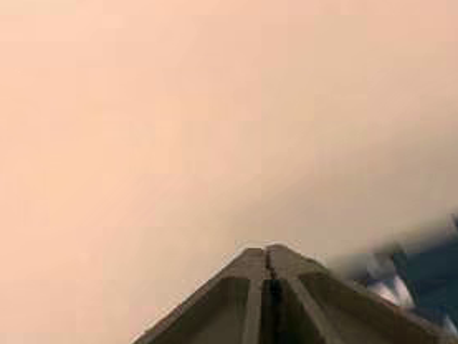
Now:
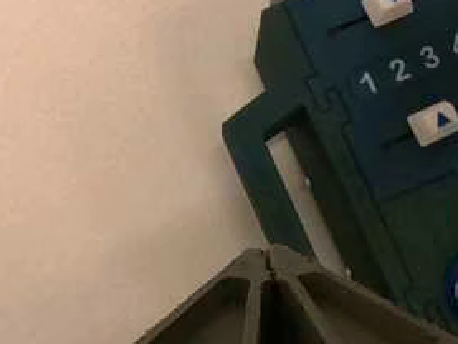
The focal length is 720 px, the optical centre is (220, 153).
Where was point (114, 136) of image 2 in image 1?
out of view
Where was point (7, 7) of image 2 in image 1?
[75, 286]
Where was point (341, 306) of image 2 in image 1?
on the gripper
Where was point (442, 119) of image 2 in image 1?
out of view
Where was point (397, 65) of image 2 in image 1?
out of view
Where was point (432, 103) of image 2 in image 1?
out of view
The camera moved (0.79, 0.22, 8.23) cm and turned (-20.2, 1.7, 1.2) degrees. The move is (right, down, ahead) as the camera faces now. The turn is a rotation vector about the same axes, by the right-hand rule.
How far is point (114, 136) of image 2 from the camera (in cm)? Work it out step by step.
Same point in image 1: out of view, so can't triangulate
Estimated depth ≈ 39.7 cm
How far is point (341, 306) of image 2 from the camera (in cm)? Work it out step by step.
Same point in image 1: it moves with the camera, so can't triangulate
Estimated depth ≈ 10.6 cm
